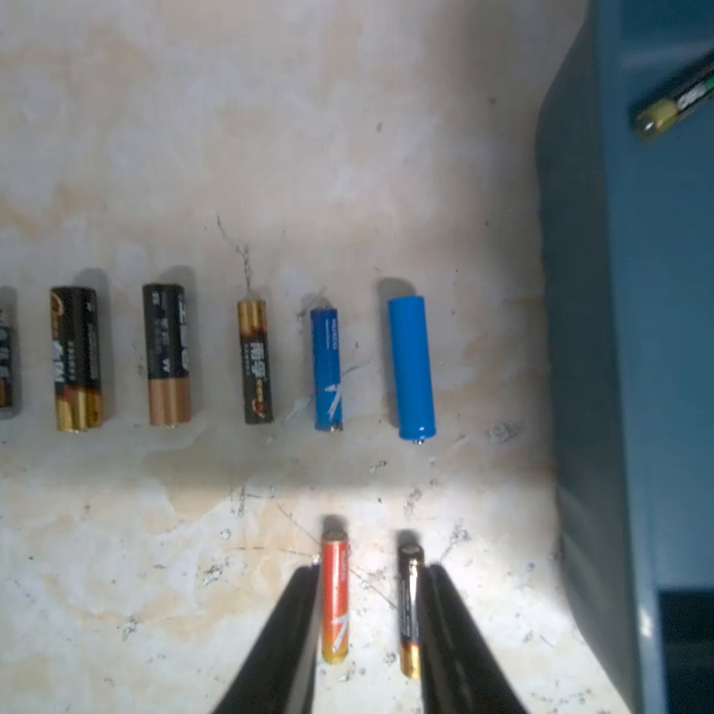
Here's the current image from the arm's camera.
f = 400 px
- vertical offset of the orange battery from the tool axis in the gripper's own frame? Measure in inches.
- Down by 2.0 inches
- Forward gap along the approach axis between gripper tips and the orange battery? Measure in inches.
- 1.3 inches
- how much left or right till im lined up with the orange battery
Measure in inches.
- Left by 0.7 inches
